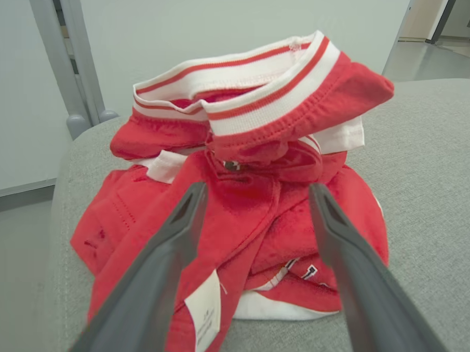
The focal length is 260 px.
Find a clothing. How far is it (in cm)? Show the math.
Pixel: (248, 221)
Opposite edges: (208, 58), (267, 319)
Span in pixels = √((267 - 208)² + (319 - 58)²) = 268 px
True span ≈ 16.2 cm
Distance from the camera = focal length · true span / span in pixels = 260 · 16.2 / 268 = 15.7 cm
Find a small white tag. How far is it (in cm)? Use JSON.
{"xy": [204, 310], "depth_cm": 13.1}
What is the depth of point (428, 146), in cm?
35.0
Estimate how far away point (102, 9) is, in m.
0.488
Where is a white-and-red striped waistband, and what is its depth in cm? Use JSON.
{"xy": [253, 81], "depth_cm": 13.5}
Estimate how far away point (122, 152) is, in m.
0.204
